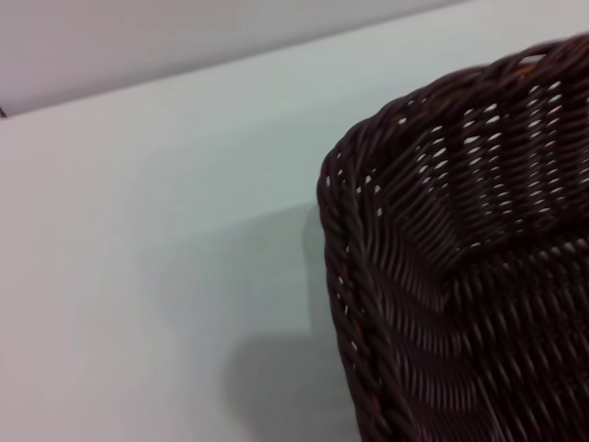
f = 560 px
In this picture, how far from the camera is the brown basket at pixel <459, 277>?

0.288 meters

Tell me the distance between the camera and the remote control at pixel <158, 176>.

I'd need a view that shows the remote control, and this one doesn't.

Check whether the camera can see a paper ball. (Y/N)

N

